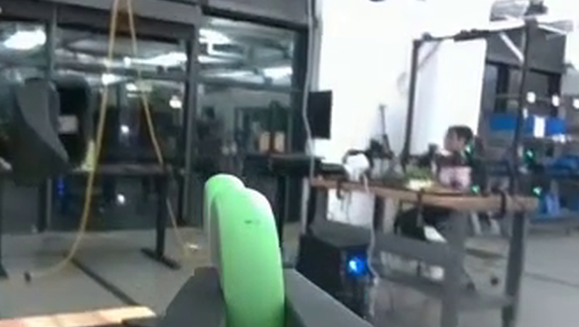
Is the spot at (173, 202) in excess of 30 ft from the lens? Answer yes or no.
no

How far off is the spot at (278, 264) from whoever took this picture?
0.3 ft

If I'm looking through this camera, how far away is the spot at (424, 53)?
14.5 ft

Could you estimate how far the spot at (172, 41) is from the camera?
15.9 ft

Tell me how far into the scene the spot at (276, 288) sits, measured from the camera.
0.3 ft

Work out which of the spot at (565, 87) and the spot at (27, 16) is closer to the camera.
the spot at (27, 16)

